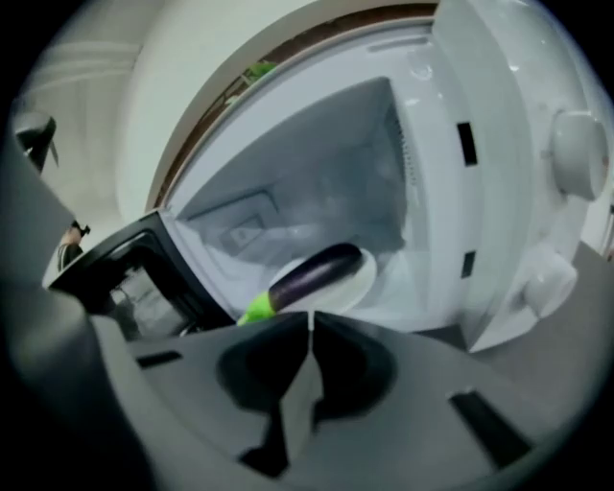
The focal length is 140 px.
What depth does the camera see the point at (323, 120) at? Around 0.084 m
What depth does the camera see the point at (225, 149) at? Around 0.088 m
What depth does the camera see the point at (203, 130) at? Around 0.478 m
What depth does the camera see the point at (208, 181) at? Around 0.116 m
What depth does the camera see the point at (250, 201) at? Around 0.320 m
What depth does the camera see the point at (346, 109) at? Around 0.073 m
